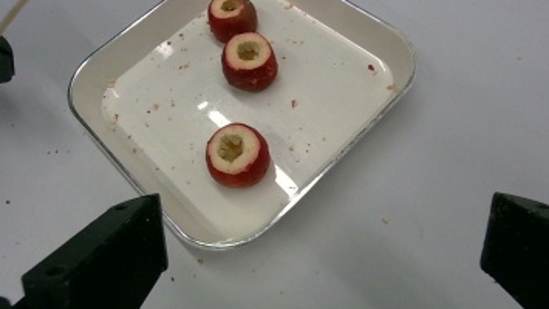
A gripper closing on the cored red fruit slice @ 235,147 needs an opening of about 2.9 centimeters.
In this photo, of the cored red fruit slice @ 235,147 and the white square dish @ 153,99, the more distant one is the white square dish.
A straight line from the cored red fruit slice @ 235,147 to the white square dish @ 153,99 would be 7.2 centimeters long.
